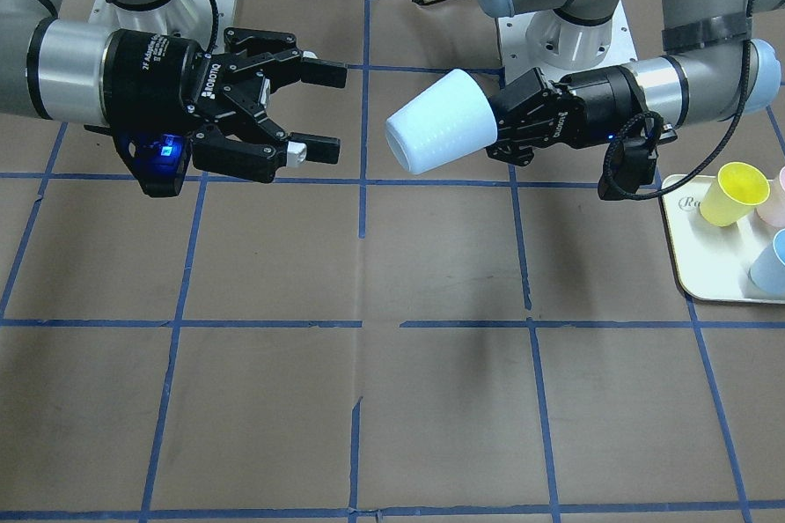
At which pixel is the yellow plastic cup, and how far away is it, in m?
(731, 196), 0.899 m
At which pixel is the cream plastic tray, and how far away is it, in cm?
(712, 263), 91.6 cm
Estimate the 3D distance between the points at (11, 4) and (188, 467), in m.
0.546
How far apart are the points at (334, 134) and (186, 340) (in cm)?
40.1
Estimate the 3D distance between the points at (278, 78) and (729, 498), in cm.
72.7
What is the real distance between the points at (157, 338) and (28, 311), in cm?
18.3
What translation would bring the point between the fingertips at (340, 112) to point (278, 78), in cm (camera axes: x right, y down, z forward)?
-5.3, -3.1, 1.5
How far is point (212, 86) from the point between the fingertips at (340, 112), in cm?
10.0
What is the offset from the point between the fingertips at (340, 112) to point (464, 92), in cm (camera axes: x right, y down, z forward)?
10.5, -2.7, 4.7
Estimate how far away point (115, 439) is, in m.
0.760
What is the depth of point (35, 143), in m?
0.982
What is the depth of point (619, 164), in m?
0.556
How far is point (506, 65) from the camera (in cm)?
109.1
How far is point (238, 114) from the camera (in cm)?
46.1
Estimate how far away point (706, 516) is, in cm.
74.8
